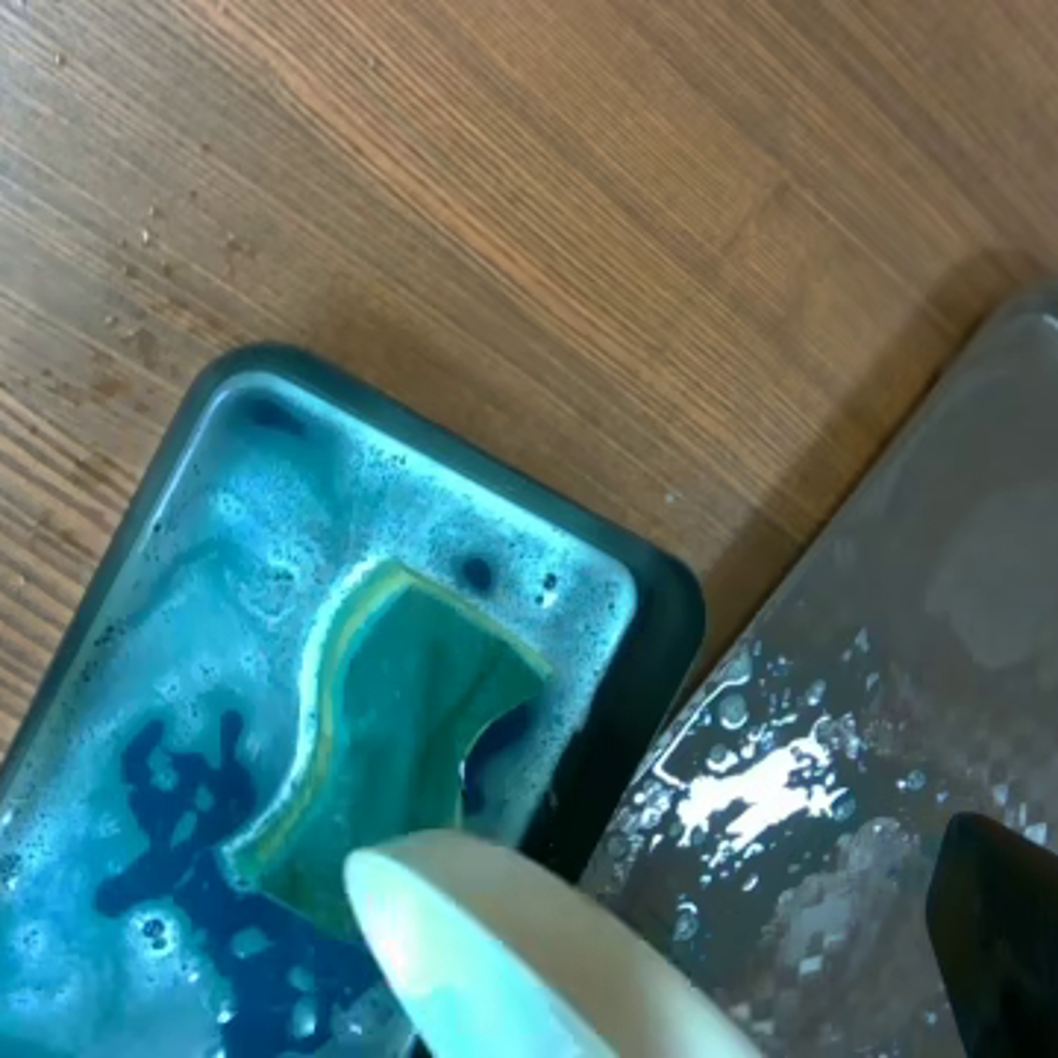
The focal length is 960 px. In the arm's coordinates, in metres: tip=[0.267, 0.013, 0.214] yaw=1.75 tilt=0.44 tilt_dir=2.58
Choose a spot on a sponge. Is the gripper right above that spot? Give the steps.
Sponge: at (427, 671)
Going straight down, the gripper lands at: (242, 544)
Offset right in the image: about 0.062 m
Offset up in the image: about -0.047 m
Image right, in the arm's axes = (cos(yaw), sin(yaw)) = (cos(1.75), sin(1.75)) = (-0.178, 0.984)
Image up, in the arm's axes = (-sin(yaw), cos(yaw)) = (-0.984, -0.178)
Move = offset right * image right + offset up * image up = 0.062 * (-0.178, 0.984) + (-0.047) * (-0.984, -0.178) = (0.035, 0.069) m
Goal = tip + move = (0.267, 0.013) + (0.035, 0.069) = (0.302, 0.082) m
Length of the move = sqrt(0.035^2 + 0.069^2) = 0.077 m
Lined up (within 0.02 m)? 0.077 >= 0.02, so no
